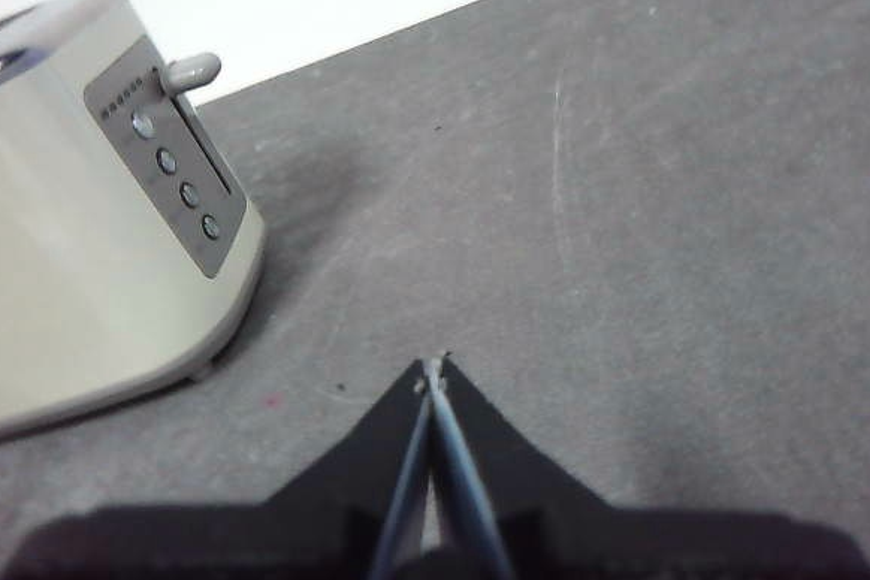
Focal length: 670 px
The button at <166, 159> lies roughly 26.9 centimeters from the fingertips.
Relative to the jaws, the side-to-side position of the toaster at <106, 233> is 15.0 centimeters to the left.
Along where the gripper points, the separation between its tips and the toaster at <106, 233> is 18.8 centimeters.
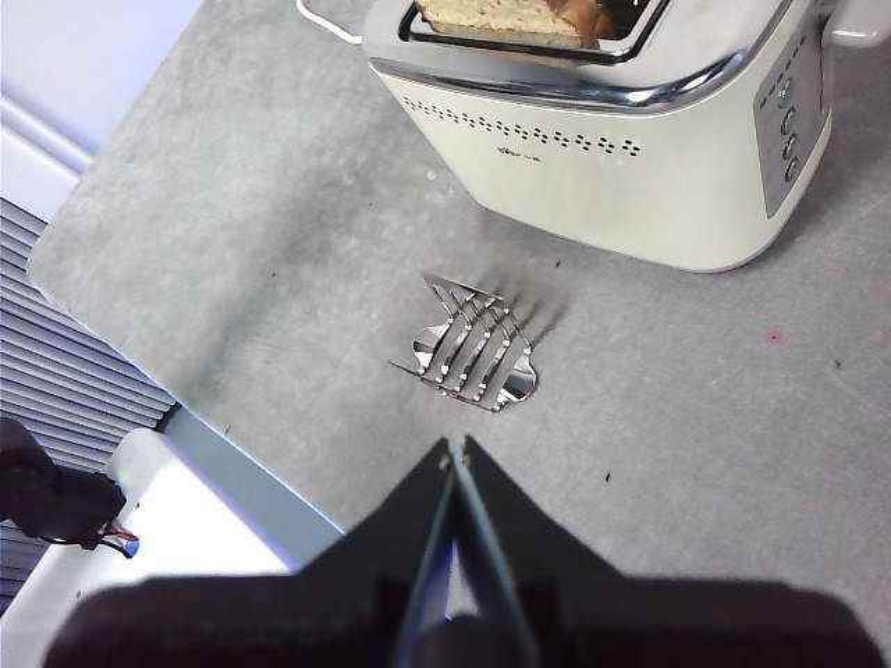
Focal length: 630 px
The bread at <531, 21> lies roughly 27.2 centimeters from the fingertips.
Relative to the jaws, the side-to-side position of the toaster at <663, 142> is 9.9 centimeters to the right.
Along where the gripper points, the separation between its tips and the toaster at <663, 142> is 21.1 centimeters.
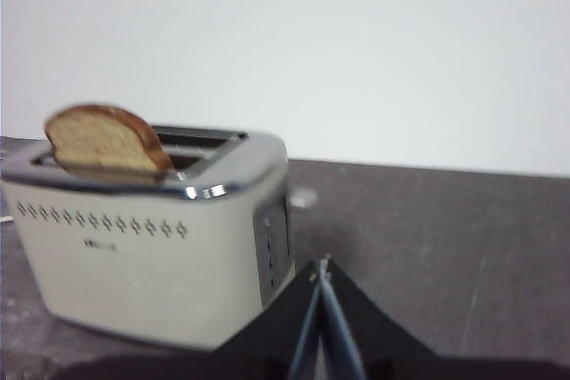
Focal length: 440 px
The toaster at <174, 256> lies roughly 27.1 centimeters from the fingertips.
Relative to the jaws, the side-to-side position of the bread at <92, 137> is 19.3 centimeters to the left.
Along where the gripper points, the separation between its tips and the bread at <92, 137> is 25.9 centimeters.
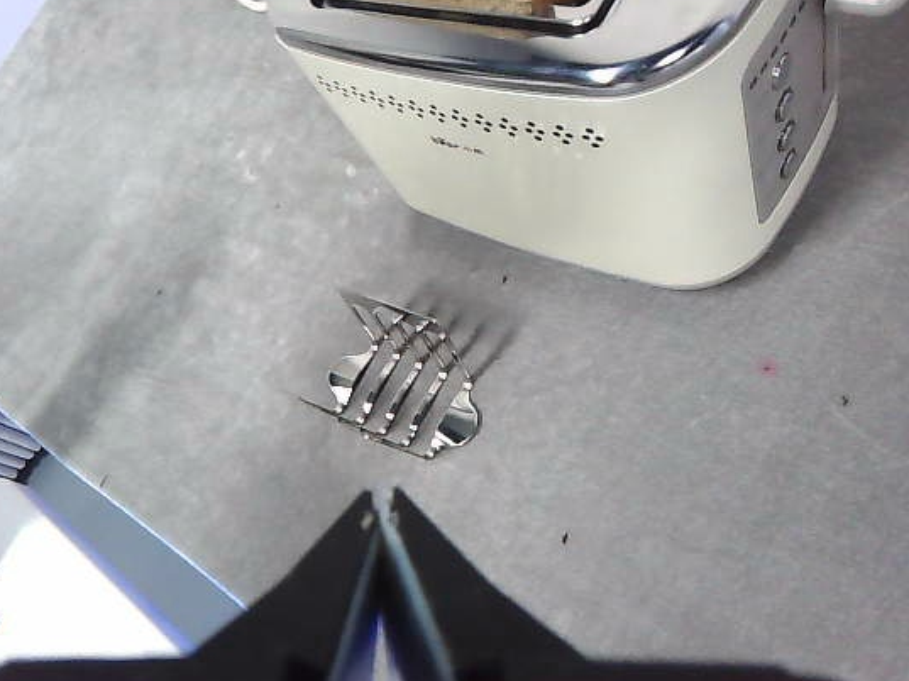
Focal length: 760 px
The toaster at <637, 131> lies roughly 23.7 centimeters from the fingertips.
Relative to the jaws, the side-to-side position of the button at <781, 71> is 16.0 centimeters to the right.
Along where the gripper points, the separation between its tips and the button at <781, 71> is 22.5 centimeters.
